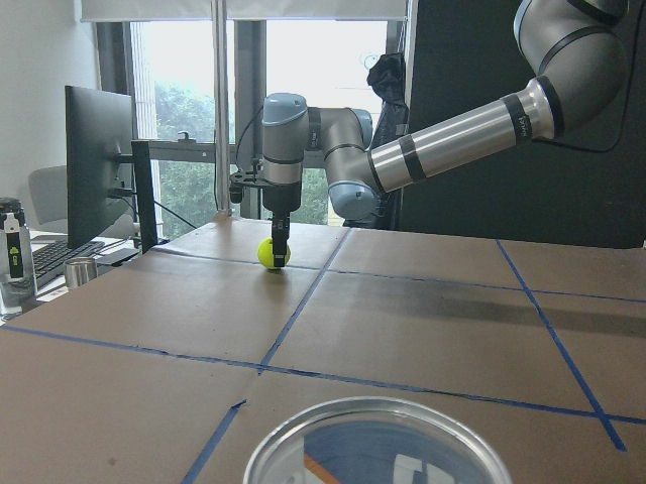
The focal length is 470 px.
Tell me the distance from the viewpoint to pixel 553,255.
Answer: Approximately 115 cm
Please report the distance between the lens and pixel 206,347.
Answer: Approximately 64 cm
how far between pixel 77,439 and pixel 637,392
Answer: Approximately 63 cm
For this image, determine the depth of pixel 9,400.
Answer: Approximately 51 cm
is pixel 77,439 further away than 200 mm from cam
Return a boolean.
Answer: True
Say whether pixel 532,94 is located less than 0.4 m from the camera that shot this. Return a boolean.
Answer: False
